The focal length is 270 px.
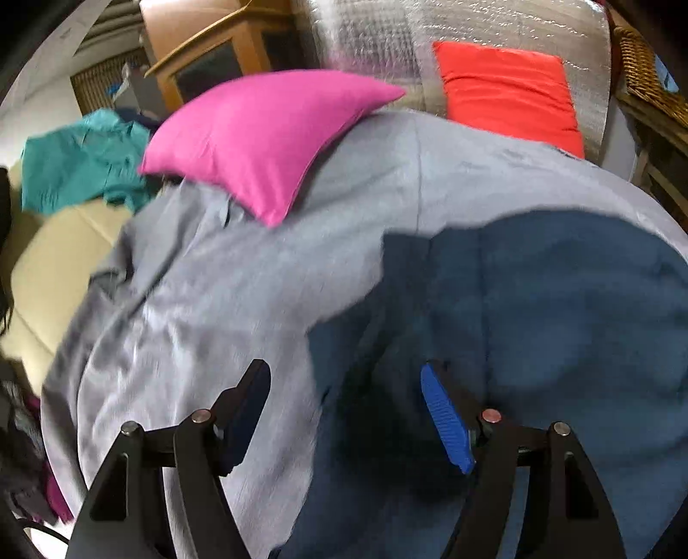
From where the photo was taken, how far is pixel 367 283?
252 mm

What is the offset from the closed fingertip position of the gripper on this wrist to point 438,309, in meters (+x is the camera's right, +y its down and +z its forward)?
(0.053, -0.027, 0.011)

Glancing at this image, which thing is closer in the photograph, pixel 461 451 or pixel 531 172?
pixel 461 451

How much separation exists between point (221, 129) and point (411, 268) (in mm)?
308

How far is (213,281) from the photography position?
0.301 m

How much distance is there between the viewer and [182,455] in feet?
0.172

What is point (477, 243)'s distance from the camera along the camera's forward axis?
17.0 centimetres

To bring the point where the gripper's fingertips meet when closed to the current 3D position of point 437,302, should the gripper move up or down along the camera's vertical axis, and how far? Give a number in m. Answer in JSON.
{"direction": "up", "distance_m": 0.031}

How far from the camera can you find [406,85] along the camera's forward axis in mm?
618

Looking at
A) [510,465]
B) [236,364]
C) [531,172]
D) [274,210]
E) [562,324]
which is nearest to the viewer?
[510,465]

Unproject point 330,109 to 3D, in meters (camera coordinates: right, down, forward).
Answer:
(-0.019, -0.265, 0.309)

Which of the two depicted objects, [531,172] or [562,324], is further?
[531,172]

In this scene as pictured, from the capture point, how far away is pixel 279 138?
11.08 inches

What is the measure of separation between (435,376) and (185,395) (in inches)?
8.62

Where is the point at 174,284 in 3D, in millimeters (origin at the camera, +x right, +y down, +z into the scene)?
(-248, -17, 330)

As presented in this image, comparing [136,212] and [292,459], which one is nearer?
[292,459]

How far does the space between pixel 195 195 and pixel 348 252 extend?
1.062 ft

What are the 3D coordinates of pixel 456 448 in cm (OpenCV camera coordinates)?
(3.5, 4.8, 6.8)

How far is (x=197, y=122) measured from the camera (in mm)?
287

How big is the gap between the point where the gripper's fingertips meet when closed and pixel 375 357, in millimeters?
18

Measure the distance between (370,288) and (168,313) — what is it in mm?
258

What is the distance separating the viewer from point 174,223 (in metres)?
0.375

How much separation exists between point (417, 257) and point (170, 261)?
0.387 metres

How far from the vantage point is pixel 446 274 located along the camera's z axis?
157 mm

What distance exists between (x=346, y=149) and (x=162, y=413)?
0.444m

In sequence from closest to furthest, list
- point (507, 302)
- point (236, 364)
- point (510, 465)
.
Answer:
point (510, 465)
point (507, 302)
point (236, 364)

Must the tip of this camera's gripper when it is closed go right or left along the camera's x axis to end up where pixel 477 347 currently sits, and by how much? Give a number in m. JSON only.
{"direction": "right", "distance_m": 0.069}
